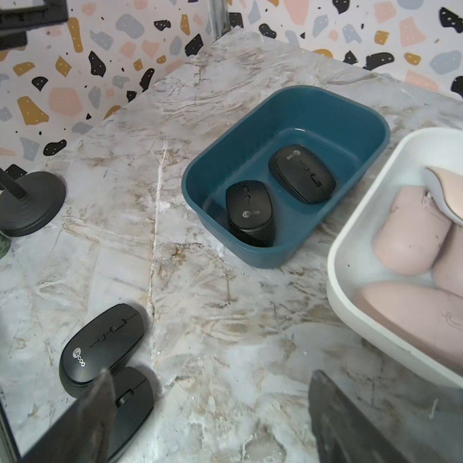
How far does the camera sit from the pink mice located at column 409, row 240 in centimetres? 27.5 centimeters.
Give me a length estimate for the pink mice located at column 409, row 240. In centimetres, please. 8.8 centimeters.
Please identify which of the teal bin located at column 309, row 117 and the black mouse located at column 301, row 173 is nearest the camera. The black mouse.
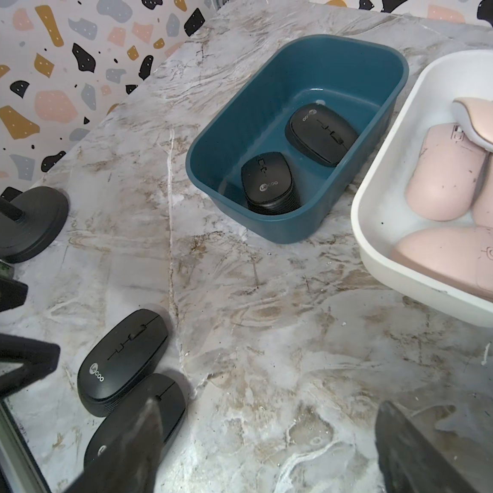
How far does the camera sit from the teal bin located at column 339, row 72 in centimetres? 36.9 centimeters.
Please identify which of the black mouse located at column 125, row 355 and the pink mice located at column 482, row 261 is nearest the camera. The pink mice.
